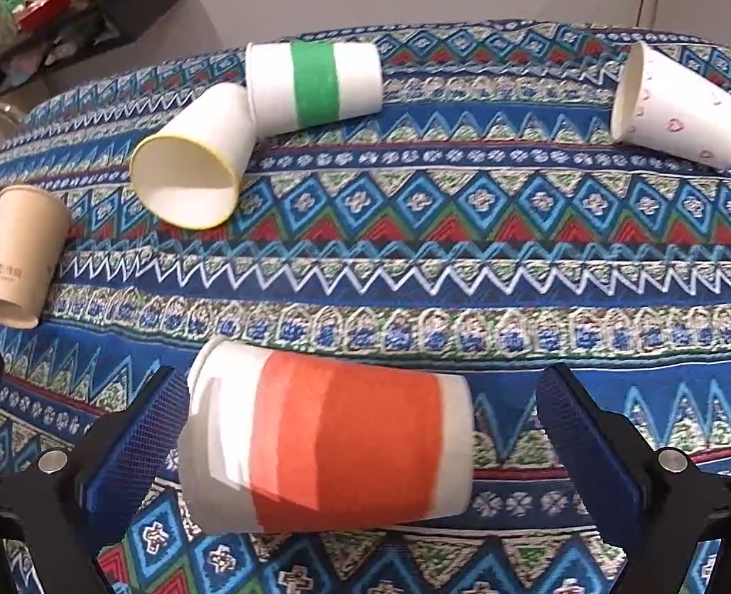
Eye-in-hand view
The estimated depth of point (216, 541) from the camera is 166 mm.
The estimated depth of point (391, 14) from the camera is 924 mm.
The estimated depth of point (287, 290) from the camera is 232 mm.
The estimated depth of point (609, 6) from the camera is 786 mm.
